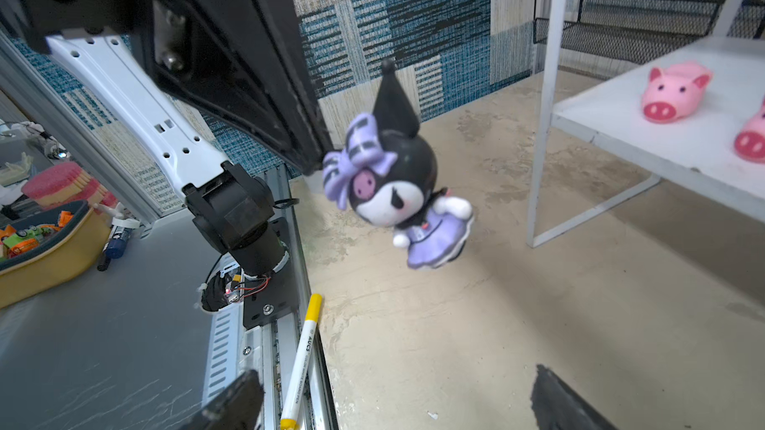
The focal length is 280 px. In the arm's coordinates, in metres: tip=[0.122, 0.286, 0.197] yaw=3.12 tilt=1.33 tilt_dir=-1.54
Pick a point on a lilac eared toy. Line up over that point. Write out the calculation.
Lilac eared toy: at (381, 173)
Where the gripper would land: below the picture
Offset right in the picture ≈ 0.006 m
Offset up in the picture ≈ 0.041 m
Picture right, in the arm's axes = (cos(yaw), sin(yaw)) = (cos(3.12), sin(3.12)) = (-1.000, 0.022)
Picture up, in the arm's axes = (-sin(yaw), cos(yaw)) = (-0.022, -1.000)
Move = offset right × picture right + offset up × picture up = 0.006 × (-1.000, 0.022) + 0.041 × (-0.022, -1.000) = (-0.007, -0.041) m
New position = tip + move = (0.122, 0.286) + (-0.007, -0.041) = (0.115, 0.245) m
Length of the move = √((-0.007)² + (-0.041)²) = 0.042 m
Already lined up (within 0.02 m)? 0.042 ≥ 0.02, so no
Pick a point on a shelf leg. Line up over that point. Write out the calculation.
Shelf leg: at (596, 211)
Where the gripper would land: below the picture
Offset right in the picture ≈ 0.231 m
Offset up in the picture ≈ 0.250 m
Picture right, in the arm's axes = (cos(yaw), sin(yaw)) = (cos(3.12), sin(3.12)) = (-1.000, 0.022)
Picture up, in the arm's axes = (-sin(yaw), cos(yaw)) = (-0.022, -1.000)
Move = offset right × picture right + offset up × picture up = 0.231 × (-1.000, 0.022) + 0.250 × (-0.022, -1.000) = (-0.237, -0.245) m
New position = tip + move = (0.122, 0.286) + (-0.237, -0.245) = (-0.115, 0.041) m
Length of the move = √((-0.237)² + (-0.245)²) = 0.341 m
Already lined up (within 0.02 m)? 0.341 ≥ 0.02, so no
